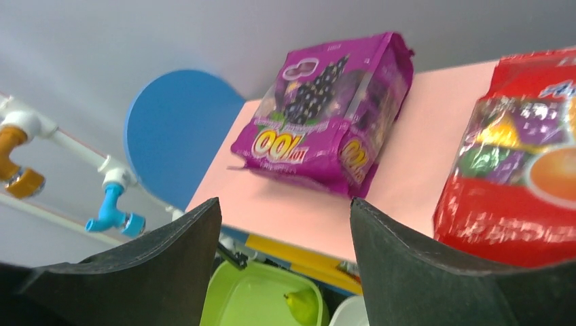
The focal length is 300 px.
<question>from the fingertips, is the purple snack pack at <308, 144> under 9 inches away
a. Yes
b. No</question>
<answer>a</answer>
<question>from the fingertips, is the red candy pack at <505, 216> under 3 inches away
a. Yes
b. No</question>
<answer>b</answer>
